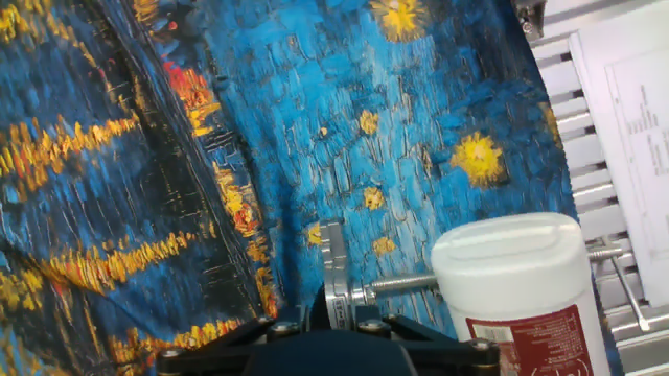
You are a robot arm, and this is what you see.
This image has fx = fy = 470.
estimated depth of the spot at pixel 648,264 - 490 mm
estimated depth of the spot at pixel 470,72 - 468 mm
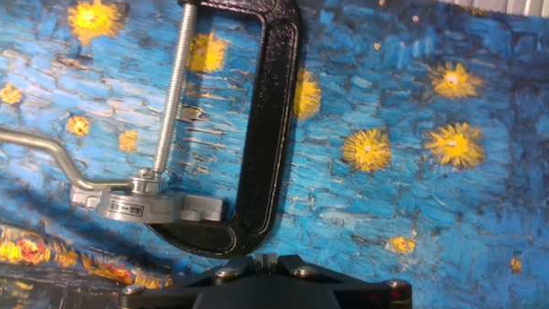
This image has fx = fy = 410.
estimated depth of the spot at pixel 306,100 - 456 mm
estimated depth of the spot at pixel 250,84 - 457 mm
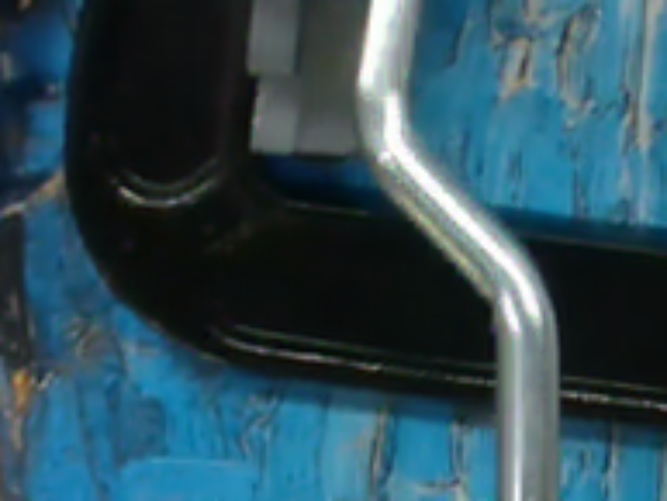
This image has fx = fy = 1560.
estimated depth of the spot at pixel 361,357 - 389 mm
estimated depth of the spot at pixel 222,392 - 408 mm
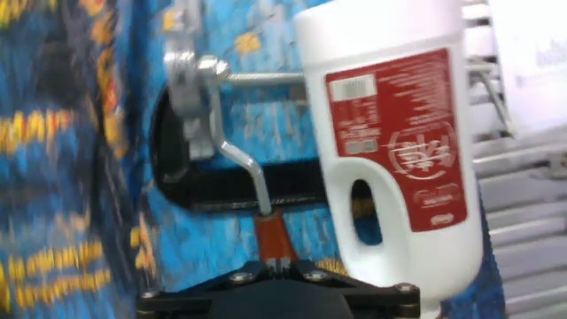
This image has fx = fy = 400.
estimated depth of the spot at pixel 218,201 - 398 mm
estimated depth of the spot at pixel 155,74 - 403 mm
